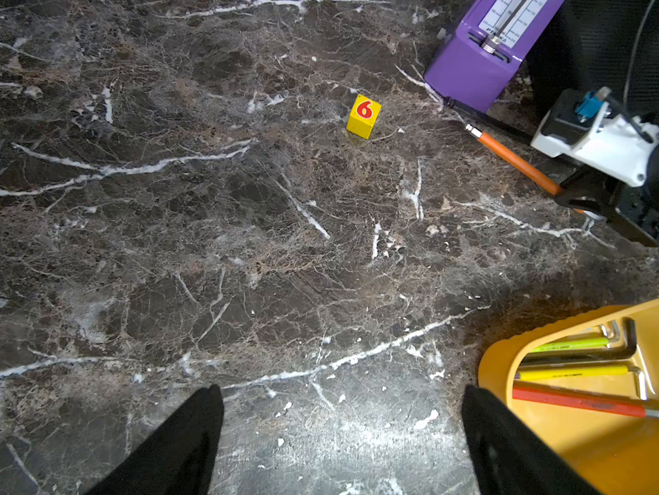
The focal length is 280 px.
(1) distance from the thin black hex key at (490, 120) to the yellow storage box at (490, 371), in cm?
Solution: 28.6 cm.
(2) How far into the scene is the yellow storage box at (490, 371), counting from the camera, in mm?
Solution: 276 mm.
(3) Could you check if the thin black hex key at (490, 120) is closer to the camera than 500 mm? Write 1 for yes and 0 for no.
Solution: 1
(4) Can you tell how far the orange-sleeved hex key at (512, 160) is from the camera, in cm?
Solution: 32.6 cm.
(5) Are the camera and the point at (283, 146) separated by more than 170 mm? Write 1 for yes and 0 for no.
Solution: 1
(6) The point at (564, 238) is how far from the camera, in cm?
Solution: 34.4 cm.
